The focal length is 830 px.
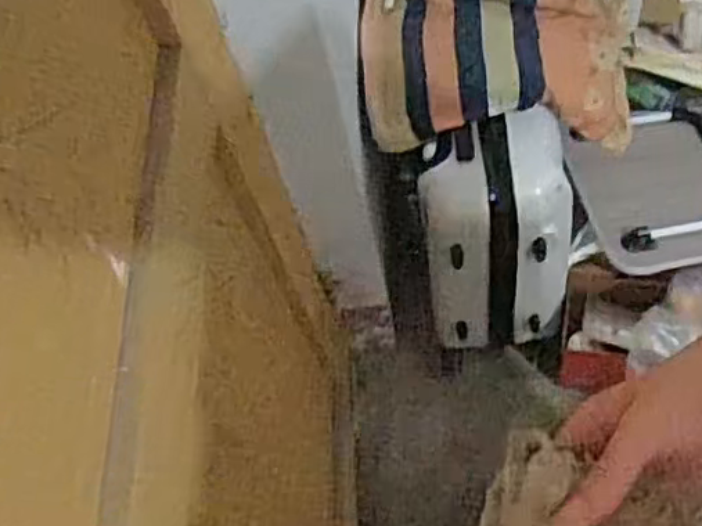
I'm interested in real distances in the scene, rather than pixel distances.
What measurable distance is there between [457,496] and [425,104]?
2.374 ft

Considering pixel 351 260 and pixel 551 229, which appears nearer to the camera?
pixel 551 229

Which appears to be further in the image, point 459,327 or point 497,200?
point 459,327

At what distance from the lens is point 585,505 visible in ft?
1.31

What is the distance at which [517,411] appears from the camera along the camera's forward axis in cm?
152.2

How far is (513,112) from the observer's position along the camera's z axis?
3.854 feet

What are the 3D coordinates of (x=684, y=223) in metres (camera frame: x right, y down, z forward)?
(0.583, -0.067, 1.378)

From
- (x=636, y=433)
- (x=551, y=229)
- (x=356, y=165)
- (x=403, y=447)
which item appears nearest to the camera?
(x=636, y=433)

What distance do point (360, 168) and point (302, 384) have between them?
14.36 inches

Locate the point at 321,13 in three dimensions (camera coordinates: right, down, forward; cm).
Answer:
(-4.0, -36.7, 121.7)

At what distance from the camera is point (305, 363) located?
4.605 ft

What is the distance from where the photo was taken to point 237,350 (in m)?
1.31

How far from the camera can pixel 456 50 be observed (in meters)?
1.17

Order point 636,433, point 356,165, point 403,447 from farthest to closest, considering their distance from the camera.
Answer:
point 403,447, point 356,165, point 636,433

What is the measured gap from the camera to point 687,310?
1.31m

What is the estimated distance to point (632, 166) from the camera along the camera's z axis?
56.86 inches

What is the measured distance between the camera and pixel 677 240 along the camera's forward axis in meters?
1.37

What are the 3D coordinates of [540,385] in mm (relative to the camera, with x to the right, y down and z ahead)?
(353, 226, 1526)

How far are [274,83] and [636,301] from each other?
2.359ft

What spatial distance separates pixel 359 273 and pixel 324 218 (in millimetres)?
120

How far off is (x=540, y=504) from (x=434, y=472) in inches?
44.45

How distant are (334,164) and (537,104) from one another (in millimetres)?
363
